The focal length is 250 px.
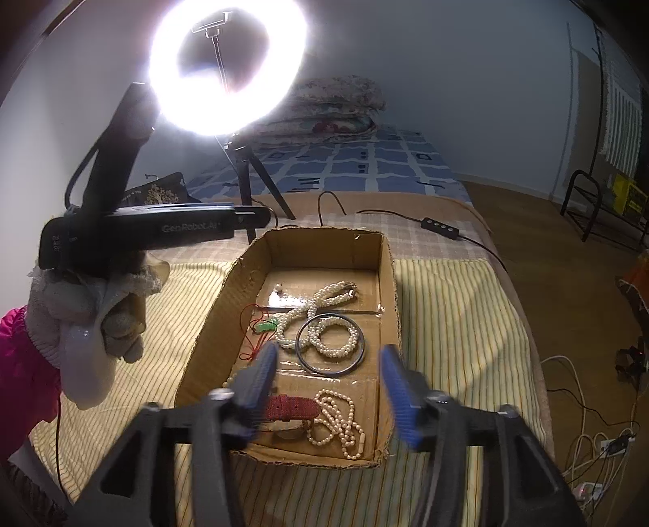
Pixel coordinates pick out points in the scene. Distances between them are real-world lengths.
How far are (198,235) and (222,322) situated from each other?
5.61 inches

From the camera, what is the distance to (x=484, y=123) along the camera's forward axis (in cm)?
111.0

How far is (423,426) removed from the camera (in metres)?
0.06

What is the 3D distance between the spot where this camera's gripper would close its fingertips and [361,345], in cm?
13.3

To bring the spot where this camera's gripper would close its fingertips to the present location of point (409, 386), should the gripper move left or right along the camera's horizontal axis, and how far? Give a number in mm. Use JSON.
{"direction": "right", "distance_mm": 28}

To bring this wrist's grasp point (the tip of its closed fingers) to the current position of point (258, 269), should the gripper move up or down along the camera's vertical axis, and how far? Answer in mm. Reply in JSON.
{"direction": "up", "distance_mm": 53}

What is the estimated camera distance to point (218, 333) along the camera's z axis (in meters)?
0.23

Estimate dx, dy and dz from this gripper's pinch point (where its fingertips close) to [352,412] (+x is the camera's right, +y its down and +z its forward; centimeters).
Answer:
(2.2, 7.9, 7.1)

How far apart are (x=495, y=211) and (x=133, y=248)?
1517 mm

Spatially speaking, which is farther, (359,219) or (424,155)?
(424,155)

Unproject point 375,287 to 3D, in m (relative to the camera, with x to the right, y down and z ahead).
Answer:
(0.062, 0.007, 0.312)

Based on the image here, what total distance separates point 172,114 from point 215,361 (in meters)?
0.39

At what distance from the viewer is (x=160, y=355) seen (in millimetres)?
264

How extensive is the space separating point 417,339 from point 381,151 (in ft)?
2.76

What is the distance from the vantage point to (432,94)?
1.08 m

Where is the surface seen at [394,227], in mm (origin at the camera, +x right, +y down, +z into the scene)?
(121, -96, 422)

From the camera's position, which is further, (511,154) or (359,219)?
(511,154)

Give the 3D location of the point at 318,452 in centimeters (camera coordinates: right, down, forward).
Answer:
(-0.7, 14.6, 17.9)

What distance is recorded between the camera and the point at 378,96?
82.5cm

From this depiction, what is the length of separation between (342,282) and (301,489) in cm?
23.5

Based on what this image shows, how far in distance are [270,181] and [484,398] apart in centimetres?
45.9

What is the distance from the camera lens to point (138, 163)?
59.5 centimetres

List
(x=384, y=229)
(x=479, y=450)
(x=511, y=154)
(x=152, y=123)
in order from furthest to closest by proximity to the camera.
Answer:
(x=511, y=154) > (x=384, y=229) > (x=479, y=450) > (x=152, y=123)

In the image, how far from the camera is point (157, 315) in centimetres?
31.5

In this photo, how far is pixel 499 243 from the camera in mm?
927

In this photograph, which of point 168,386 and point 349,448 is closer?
point 349,448

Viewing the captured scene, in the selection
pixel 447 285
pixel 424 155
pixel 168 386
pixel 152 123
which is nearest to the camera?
pixel 152 123
